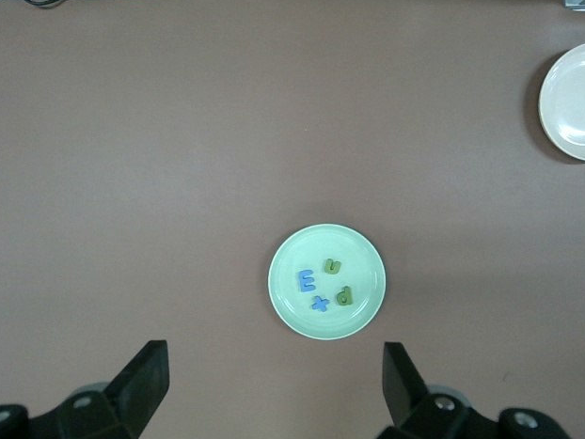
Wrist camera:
please estimate depth for the spot at x=243, y=133
a. 64 centimeters
b. 121 centimeters
-> a
the depth at the spot at x=484, y=178?
a. 63 centimeters
b. 36 centimeters
-> a
Depth of the spot at x=237, y=236 from the viewer?
a. 114 centimeters
b. 65 centimeters
-> b
the depth at the spot at x=448, y=239?
a. 344 centimeters
b. 196 centimeters
c. 64 centimeters
d. 112 centimeters
-> c
What distance separates the spot at x=25, y=169 from the camera?
a. 37 centimeters
b. 115 centimeters
c. 65 centimeters
d. 203 centimeters
-> c
